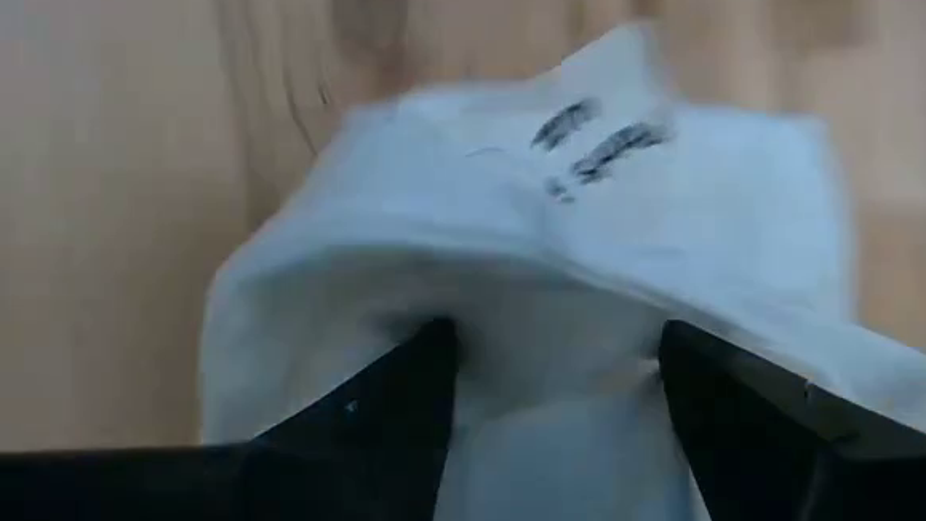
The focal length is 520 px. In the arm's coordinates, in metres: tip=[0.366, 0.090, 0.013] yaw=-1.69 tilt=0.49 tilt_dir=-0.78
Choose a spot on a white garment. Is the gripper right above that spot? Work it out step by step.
White garment: pixel (426, 229)
Going straight down, the gripper lands at: (569, 341)
Error right in the picture ~ -0.033 m
Error up in the picture ~ 0.022 m
Picture right, in the arm's axes = (cos(yaw), sin(yaw)) = (cos(-1.69), sin(-1.69)) = (-0.119, -0.993)
Picture up, in the arm's axes = (-sin(yaw), cos(yaw)) = (0.993, -0.119)
Move = error right * picture right + error up * picture up = -0.033 * (-0.119, -0.993) + 0.022 * (0.993, -0.119) = (0.026, 0.030) m
New position = tip + move = (0.366, 0.090) + (0.026, 0.030) = (0.392, 0.120) m
Distance to move = sqrt(0.026**2 + 0.030**2) = 0.040 m
Lined up (within 0.02 m)? 0.040 >= 0.02, so no
